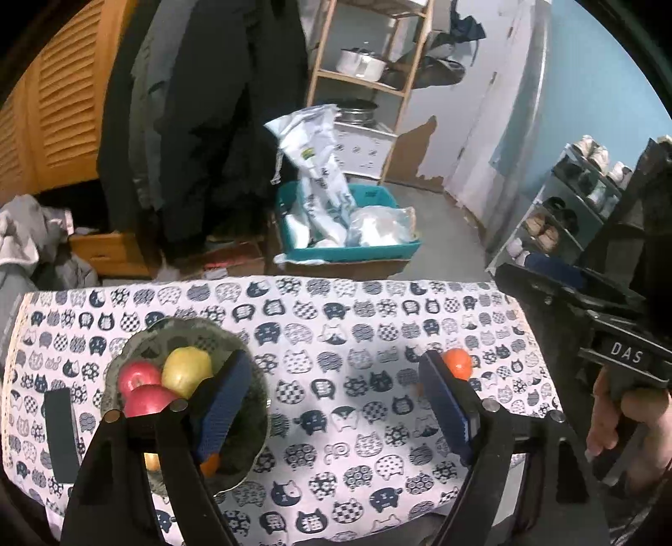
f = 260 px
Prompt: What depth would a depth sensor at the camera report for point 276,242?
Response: Approx. 60.8 cm.

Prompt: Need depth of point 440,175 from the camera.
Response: Approx. 173.5 cm.

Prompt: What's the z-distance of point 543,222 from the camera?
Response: Approx. 90.9 cm.

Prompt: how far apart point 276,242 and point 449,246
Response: Approx. 109.4 cm.

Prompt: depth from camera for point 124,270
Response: Approx. 67.5 cm.

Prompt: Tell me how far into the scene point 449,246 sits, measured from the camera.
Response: Approx. 135.5 cm.

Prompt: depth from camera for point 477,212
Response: Approx. 162.5 cm.

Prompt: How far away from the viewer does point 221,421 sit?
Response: Approx. 7.1 cm.

